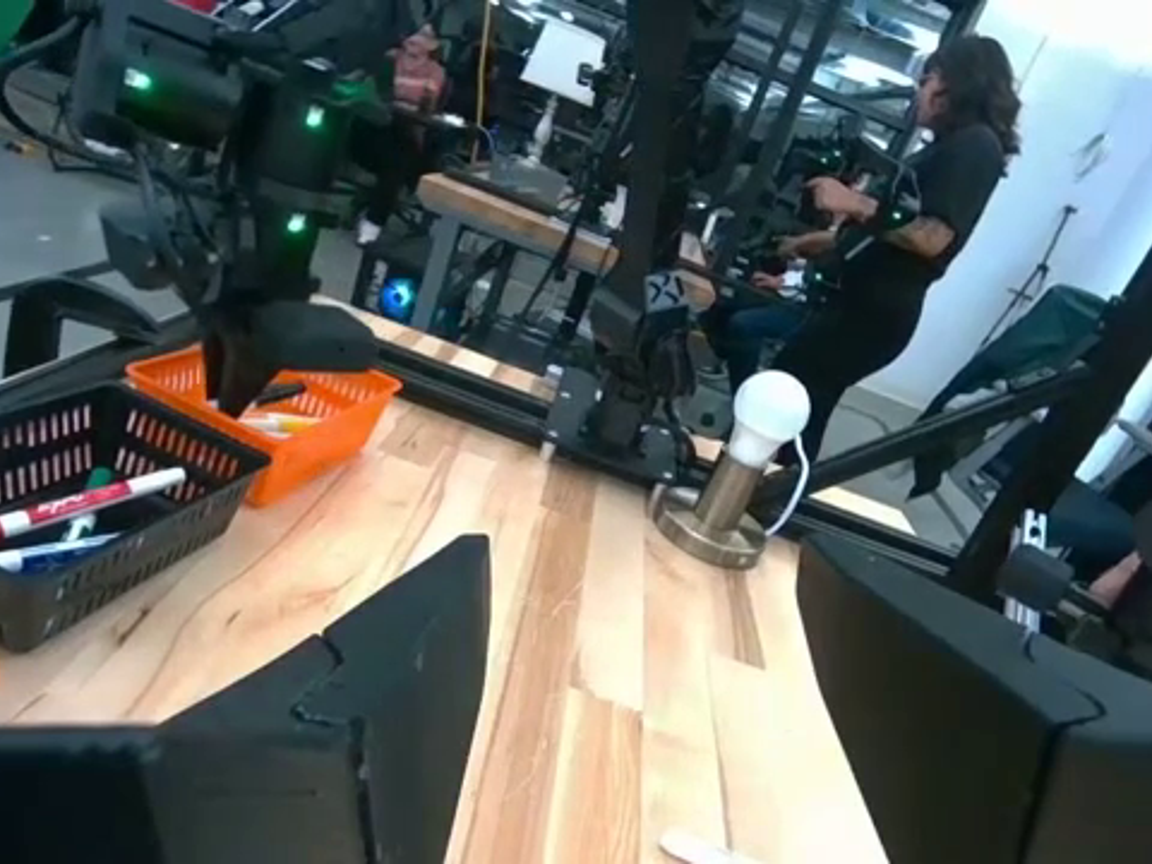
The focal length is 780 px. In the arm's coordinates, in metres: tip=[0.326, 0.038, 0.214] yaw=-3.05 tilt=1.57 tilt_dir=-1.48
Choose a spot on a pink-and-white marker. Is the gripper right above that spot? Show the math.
Pink-and-white marker: at (87, 500)
Going straight down, the gripper lands: below the picture
Offset right in the picture ≈ -0.222 m
Offset up in the picture ≈ 0.261 m
Picture right, in the arm's axes = (cos(yaw), sin(yaw)) = (cos(-3.05), sin(-3.05)) = (-0.996, -0.091)
Picture up, in the arm's axes = (-sin(yaw), cos(yaw)) = (0.091, -0.996)
Move = offset right × picture right + offset up × picture up = -0.222 × (-0.996, -0.091) + 0.261 × (0.091, -0.996) = (0.245, -0.240) m
Target = tip + move = (0.326, 0.038) + (0.245, -0.240) = (0.571, -0.202) m
Length of the move = √(0.245² + (-0.240)²) = 0.343 m
Lined up (within 0.02 m)? 0.343 ≥ 0.02, so no
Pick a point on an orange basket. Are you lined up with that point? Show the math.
Orange basket: at (313, 445)
Going straight down, the gripper lands: below the picture
Offset right in the picture ≈ -0.141 m
Offset up in the picture ≈ 0.364 m
Picture right, in the arm's axes = (cos(yaw), sin(yaw)) = (cos(-3.05), sin(-3.05)) = (-0.996, -0.091)
Picture up, in the arm's axes = (-sin(yaw), cos(yaw)) = (0.091, -0.996)
Move = offset right × picture right + offset up × picture up = -0.141 × (-0.996, -0.091) + 0.364 × (0.091, -0.996) = (0.174, -0.350) m
Target = tip + move = (0.326, 0.038) + (0.174, -0.350) = (0.500, -0.312) m
Length of the move = √(0.174² + (-0.350)²) = 0.391 m
Lined up (within 0.02 m)? 0.391 ≥ 0.02, so no
